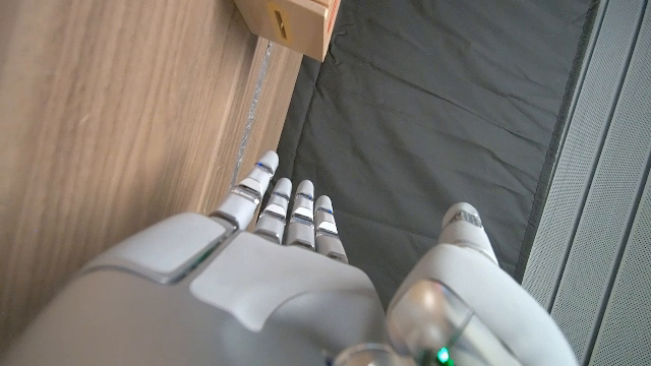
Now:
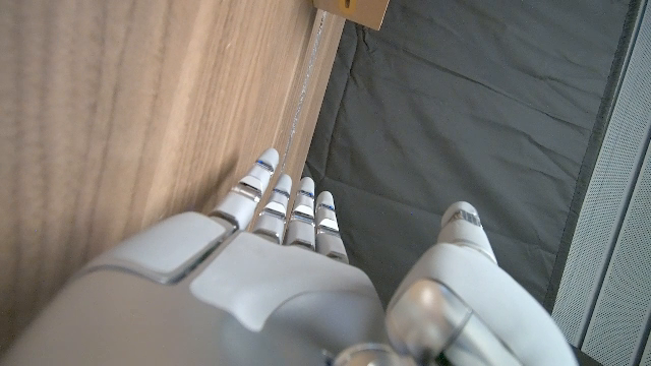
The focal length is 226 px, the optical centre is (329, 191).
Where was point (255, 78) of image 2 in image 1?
[153, 132]
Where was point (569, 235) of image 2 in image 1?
[527, 247]
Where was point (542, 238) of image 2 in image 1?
[503, 251]
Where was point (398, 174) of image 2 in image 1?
[365, 190]
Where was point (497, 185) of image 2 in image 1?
[462, 200]
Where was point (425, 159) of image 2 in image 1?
[392, 174]
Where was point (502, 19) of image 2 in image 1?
[467, 36]
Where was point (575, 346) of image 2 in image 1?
hidden
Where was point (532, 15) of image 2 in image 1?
[495, 34]
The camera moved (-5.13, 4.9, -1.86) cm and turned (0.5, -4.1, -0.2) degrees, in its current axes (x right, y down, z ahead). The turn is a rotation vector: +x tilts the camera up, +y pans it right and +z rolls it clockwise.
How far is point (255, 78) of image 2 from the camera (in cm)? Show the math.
In image 1: (153, 132)
Lens distortion: small, but non-square pixels can throw off triangulation
Depth ≈ 18.7 cm
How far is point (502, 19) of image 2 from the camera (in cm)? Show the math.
In image 1: (467, 36)
Lens distortion: small, but non-square pixels can throw off triangulation
Depth ≈ 66.7 cm
